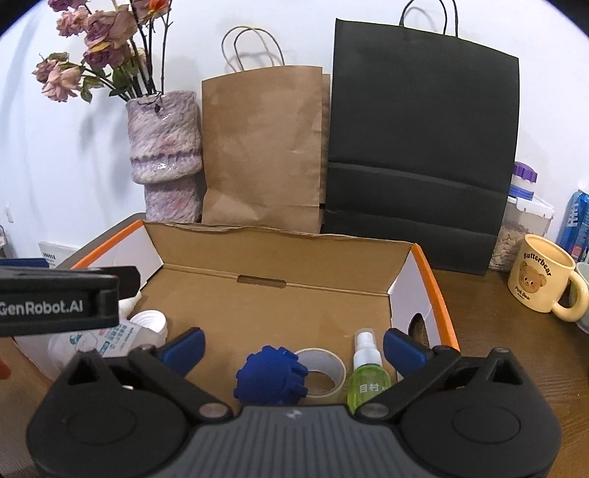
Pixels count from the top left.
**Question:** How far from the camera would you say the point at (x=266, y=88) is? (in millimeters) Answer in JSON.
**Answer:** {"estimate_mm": 339}

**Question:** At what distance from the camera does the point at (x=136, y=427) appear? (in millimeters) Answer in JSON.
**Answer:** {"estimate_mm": 44}

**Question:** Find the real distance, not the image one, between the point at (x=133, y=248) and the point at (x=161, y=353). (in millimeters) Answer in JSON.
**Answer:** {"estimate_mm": 253}

